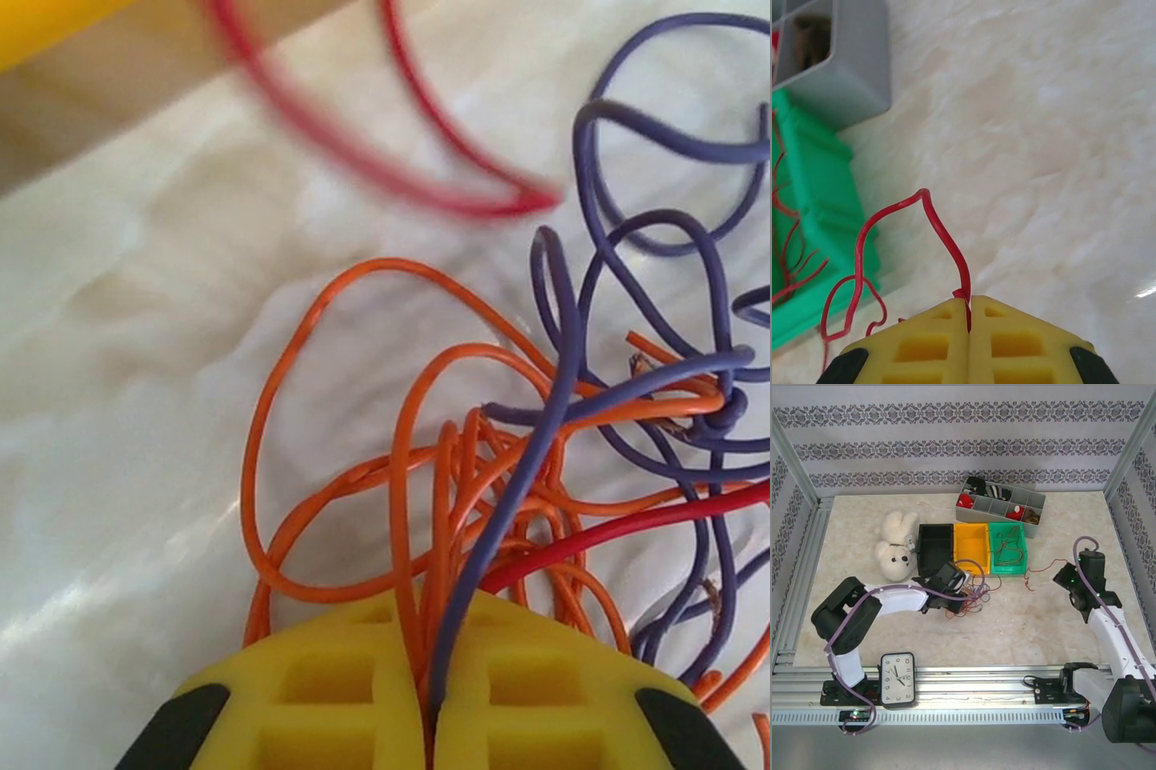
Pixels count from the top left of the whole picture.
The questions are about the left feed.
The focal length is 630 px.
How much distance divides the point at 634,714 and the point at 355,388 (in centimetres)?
5.8

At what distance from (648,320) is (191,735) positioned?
83 millimetres

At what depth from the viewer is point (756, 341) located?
0.10 meters

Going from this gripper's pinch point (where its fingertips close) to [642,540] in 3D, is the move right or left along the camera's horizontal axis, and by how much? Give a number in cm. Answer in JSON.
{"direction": "right", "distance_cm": 3.5}

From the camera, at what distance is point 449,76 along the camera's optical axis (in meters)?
0.10

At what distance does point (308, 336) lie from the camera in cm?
9.8

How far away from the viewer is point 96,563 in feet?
0.31

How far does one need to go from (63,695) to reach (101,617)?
0.01 metres

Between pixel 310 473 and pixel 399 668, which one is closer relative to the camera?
pixel 399 668

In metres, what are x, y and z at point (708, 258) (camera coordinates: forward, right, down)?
(0.094, 0.050, -0.019)

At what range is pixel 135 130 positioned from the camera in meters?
0.10

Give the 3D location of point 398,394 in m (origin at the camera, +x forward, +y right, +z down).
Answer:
(0.099, 0.002, 0.002)

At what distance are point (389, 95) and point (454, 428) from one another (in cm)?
5.4

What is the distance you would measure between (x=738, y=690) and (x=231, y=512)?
0.09 m

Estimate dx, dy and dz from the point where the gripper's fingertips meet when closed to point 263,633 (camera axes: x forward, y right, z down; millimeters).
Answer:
(1, -25, 2)

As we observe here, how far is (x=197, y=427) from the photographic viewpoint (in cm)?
9.6

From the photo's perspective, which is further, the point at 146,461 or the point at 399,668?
the point at 146,461

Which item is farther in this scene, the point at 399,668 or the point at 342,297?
the point at 342,297

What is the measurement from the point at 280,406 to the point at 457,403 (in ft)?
0.09

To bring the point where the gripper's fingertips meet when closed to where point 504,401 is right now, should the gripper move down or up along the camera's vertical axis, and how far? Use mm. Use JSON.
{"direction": "up", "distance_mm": 32}

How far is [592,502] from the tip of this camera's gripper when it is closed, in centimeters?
3.2

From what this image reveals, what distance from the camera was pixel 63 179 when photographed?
0.317 ft

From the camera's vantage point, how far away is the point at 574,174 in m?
0.10

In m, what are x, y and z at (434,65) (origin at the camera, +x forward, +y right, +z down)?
(0.102, 0.008, -0.052)

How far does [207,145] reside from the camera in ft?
0.32
